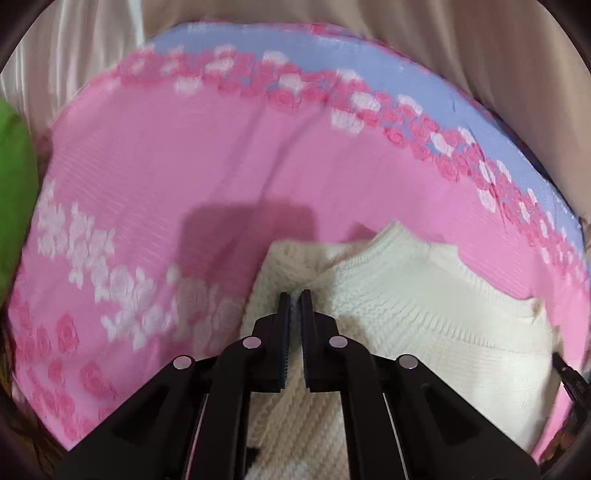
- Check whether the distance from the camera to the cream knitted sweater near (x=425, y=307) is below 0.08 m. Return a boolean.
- false
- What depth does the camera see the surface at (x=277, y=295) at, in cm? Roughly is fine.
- About 13 cm from the camera.
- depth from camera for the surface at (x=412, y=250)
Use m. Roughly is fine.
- I'd estimate 0.15 m.
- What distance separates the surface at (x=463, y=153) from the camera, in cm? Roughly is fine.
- That's 22 cm.
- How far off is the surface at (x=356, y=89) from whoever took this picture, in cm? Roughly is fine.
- Approximately 23 cm.
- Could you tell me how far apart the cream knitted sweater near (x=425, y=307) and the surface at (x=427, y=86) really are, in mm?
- About 364 mm, straight-line.
